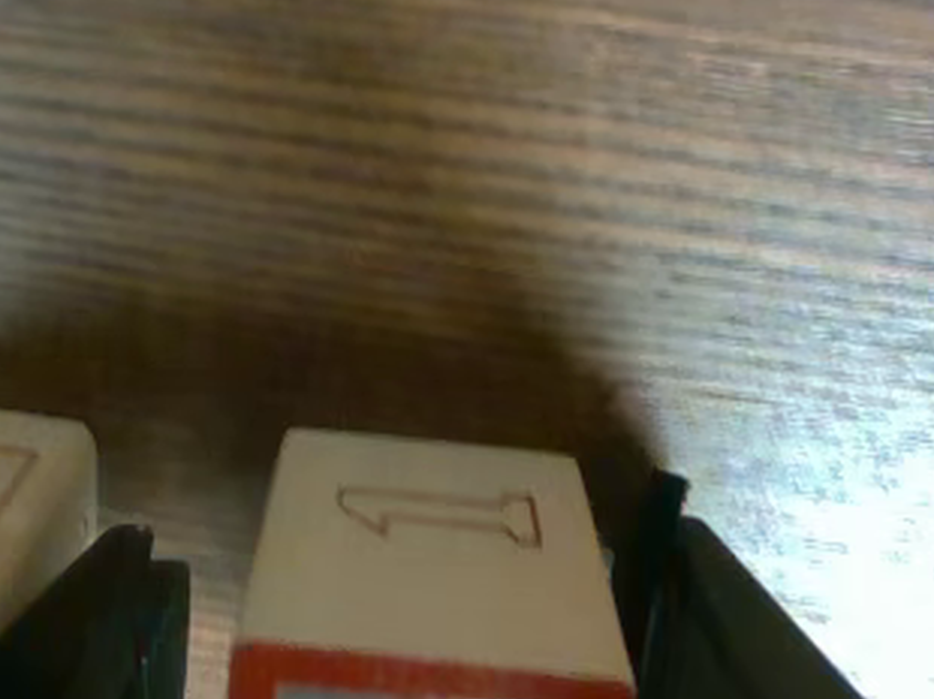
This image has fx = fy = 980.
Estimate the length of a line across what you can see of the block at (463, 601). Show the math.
True size ~ 2.9 cm
Edges: (245, 601), (613, 601)
Size in pixels = 613 - 245 = 368 px
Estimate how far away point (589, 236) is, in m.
0.091
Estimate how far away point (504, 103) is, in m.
0.088
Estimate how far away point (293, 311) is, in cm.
9.6
